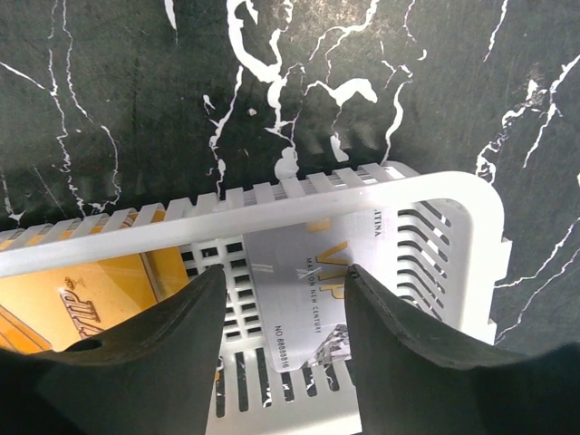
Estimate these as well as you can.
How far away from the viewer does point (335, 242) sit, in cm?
14.4 centimeters
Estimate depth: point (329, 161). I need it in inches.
5.7 inches
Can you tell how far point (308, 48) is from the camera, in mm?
124 millimeters
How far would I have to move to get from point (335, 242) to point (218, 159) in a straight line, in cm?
5.1 centimeters
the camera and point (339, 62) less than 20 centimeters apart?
Yes
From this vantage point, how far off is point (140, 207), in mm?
141 millimeters
